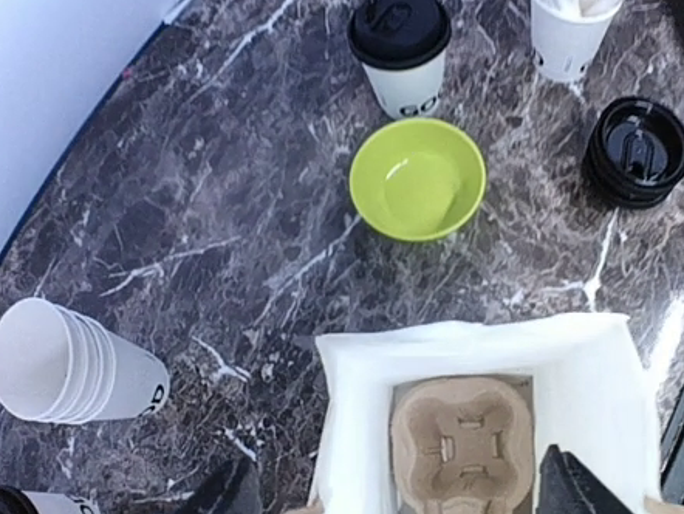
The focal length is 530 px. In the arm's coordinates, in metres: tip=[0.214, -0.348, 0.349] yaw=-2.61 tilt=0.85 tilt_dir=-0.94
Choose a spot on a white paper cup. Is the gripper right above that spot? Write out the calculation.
White paper cup: at (565, 39)
Spot straight below the gripper: (442, 443)
Offset right in the image ≈ 0.130 m
Offset up in the image ≈ 0.331 m
Image right, in the arm's axes = (cos(yaw), sin(yaw)) = (cos(-2.61), sin(-2.61)) = (-0.862, -0.507)
Image up, in the arm's axes = (-sin(yaw), cos(yaw)) = (0.507, -0.862)
Move = offset right * image right + offset up * image up = 0.130 * (-0.862, -0.507) + 0.331 * (0.507, -0.862) = (0.056, -0.351) m
Target = tip + move = (0.214, -0.348) + (0.056, -0.351) = (0.270, -0.699) m
Distance to move = sqrt(0.056^2 + (-0.351)^2) = 0.355 m
Lined up (within 0.02 m)? 0.355 >= 0.02, so no
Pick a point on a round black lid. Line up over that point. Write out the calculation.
Round black lid: at (401, 27)
Spot straight below the gripper: (442, 443)
Offset right in the image ≈ -0.016 m
Offset up in the image ≈ 0.317 m
Image right, in the arm's axes = (cos(yaw), sin(yaw)) = (cos(-2.61), sin(-2.61)) = (-0.862, -0.507)
Image up, in the arm's axes = (-sin(yaw), cos(yaw)) = (0.507, -0.862)
Move = offset right * image right + offset up * image up = -0.016 * (-0.862, -0.507) + 0.317 * (0.507, -0.862) = (0.175, -0.265) m
Target = tip + move = (0.214, -0.348) + (0.175, -0.265) = (0.389, -0.613) m
Distance to move = sqrt(0.175^2 + (-0.265)^2) = 0.318 m
Already lined up (within 0.02 m)? 0.318 >= 0.02, so no
